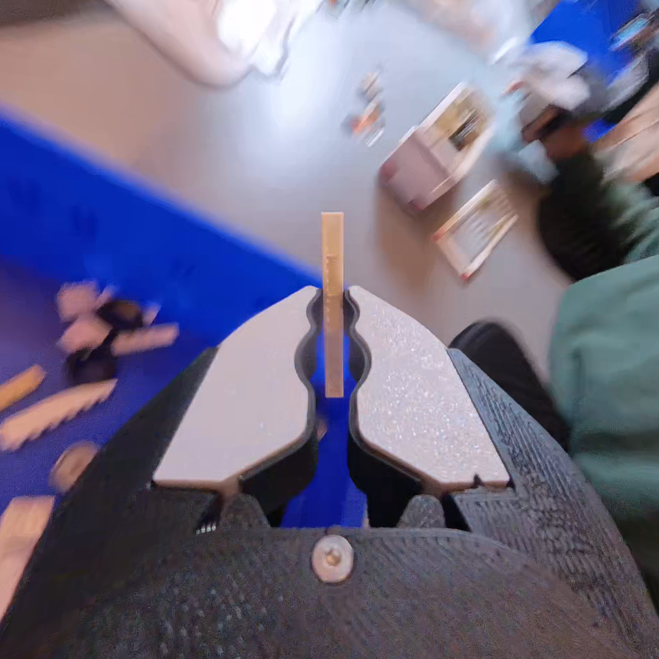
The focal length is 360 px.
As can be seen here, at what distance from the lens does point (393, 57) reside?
445 mm

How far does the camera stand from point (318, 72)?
0.367 metres

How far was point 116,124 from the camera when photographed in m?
0.248

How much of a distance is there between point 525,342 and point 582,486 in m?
0.416

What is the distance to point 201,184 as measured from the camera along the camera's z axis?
270 millimetres

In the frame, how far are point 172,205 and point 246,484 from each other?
12.8cm

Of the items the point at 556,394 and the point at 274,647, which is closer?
the point at 274,647

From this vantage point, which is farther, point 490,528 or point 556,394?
point 556,394

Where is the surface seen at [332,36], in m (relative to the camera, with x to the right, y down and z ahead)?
(0.004, -0.340, 0.394)

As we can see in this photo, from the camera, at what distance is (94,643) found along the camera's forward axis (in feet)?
0.145

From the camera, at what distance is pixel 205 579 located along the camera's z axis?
4.9cm

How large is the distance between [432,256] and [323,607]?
0.377 metres

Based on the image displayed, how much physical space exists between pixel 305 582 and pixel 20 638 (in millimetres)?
37

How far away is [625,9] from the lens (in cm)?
105.9

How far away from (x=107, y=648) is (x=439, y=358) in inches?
3.12

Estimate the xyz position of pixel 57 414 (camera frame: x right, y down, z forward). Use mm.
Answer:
(-140, 42, 188)

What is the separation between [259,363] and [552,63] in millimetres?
574

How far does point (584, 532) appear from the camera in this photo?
2.27 inches

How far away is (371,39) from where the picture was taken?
431mm

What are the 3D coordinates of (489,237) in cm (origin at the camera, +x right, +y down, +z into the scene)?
(20.5, -12.0, 44.6)
